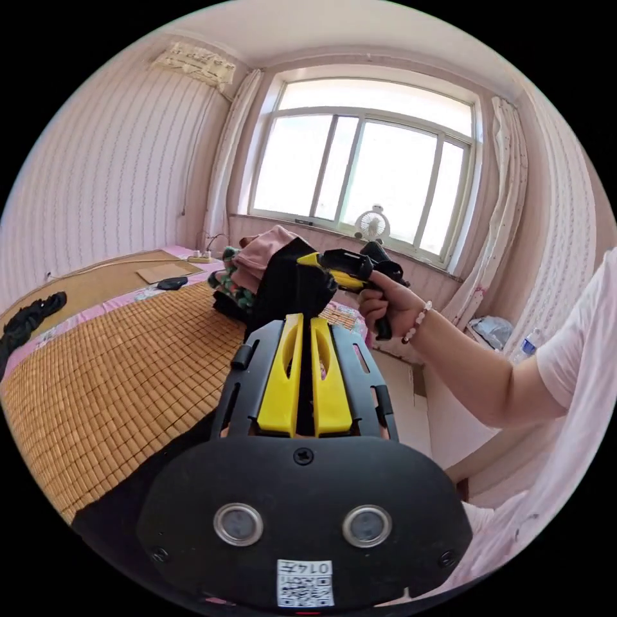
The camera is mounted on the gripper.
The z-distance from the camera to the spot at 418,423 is 113.5 cm.
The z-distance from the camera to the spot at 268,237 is 74.1 cm.
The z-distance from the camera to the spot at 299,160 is 154.6 cm.
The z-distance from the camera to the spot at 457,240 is 132.2 cm.
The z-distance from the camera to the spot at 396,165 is 127.1 cm.
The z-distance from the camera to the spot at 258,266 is 63.7 cm.
